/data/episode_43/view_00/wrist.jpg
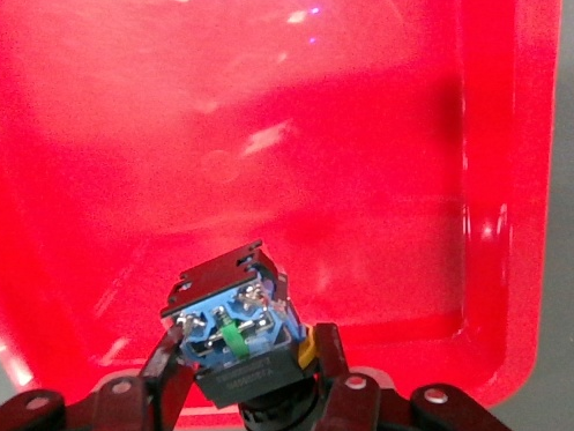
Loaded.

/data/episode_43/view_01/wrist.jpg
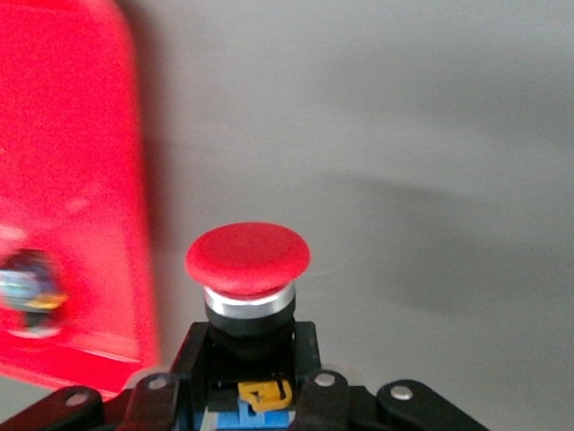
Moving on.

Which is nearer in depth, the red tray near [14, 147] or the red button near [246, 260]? red button
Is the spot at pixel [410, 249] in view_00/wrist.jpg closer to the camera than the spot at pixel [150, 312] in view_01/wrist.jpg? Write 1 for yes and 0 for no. 1
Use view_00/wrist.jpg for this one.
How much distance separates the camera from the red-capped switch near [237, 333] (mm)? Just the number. 139
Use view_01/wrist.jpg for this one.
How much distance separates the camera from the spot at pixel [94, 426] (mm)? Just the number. 108
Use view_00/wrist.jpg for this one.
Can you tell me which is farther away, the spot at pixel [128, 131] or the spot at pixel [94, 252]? spot at pixel [94, 252]
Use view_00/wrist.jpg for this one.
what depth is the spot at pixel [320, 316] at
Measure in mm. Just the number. 240
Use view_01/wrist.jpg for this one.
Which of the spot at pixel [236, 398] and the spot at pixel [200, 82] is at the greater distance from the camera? spot at pixel [200, 82]
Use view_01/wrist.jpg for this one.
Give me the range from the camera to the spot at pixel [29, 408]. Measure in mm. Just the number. 108
